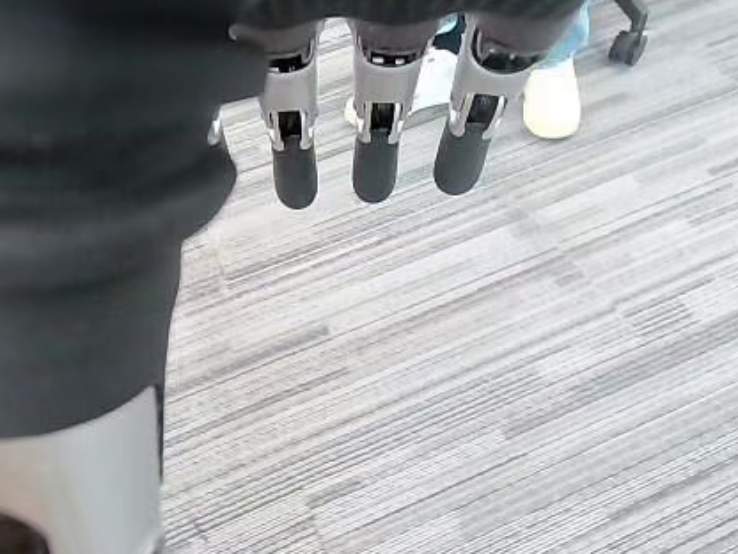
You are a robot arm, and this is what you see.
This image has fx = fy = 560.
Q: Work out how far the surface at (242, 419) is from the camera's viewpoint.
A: 59.0 centimeters
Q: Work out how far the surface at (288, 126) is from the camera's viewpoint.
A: 16.4 centimeters
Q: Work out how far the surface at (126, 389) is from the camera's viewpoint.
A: 5.8 centimeters
